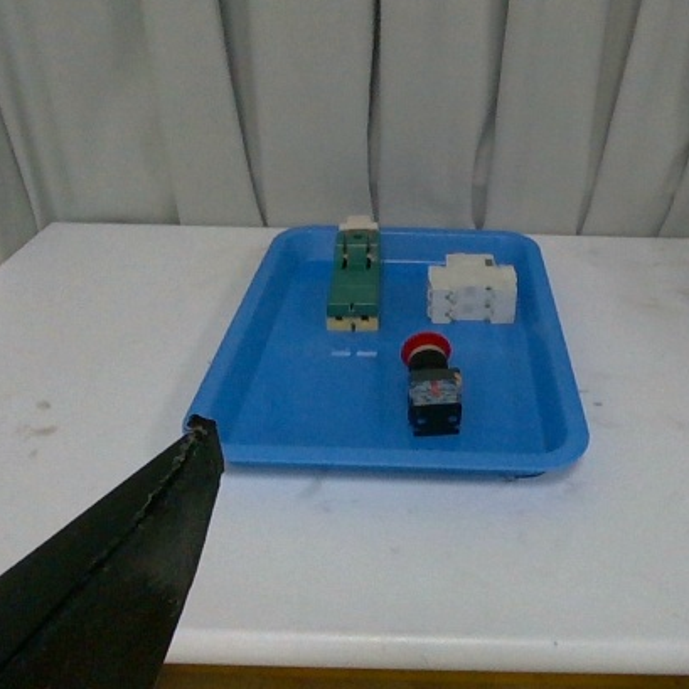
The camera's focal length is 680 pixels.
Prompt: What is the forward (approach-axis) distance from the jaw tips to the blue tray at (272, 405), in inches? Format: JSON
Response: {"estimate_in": 12.3}

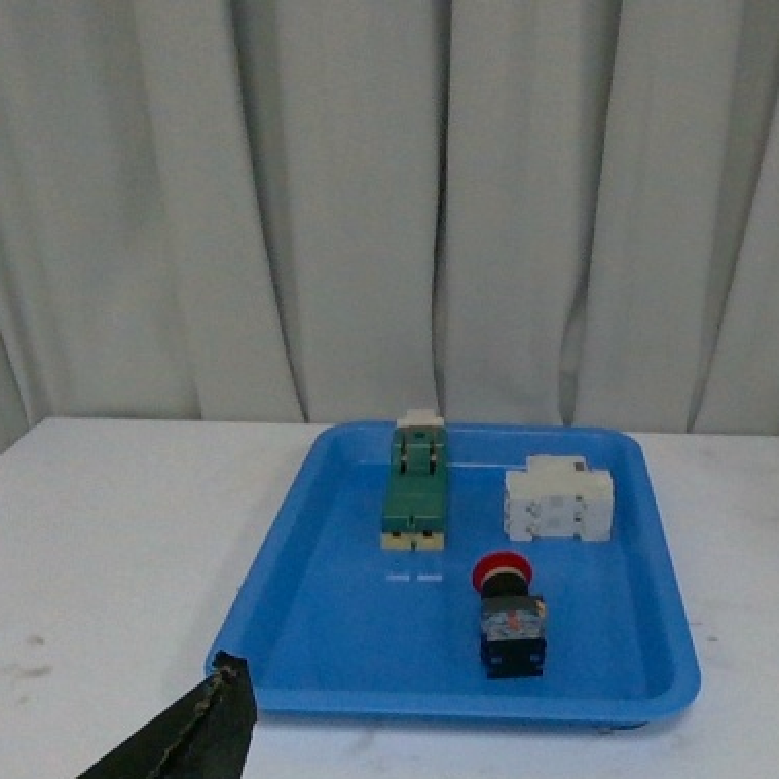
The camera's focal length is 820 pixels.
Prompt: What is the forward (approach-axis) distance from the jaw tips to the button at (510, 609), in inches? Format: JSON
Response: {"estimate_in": 11.9}

